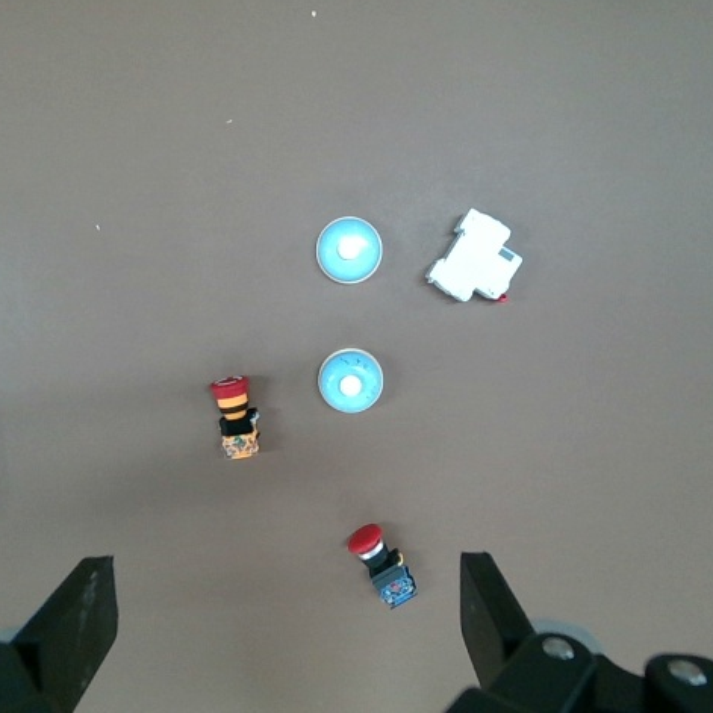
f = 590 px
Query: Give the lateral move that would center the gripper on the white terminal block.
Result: right 0.156 m
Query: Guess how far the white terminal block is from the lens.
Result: 0.540 m
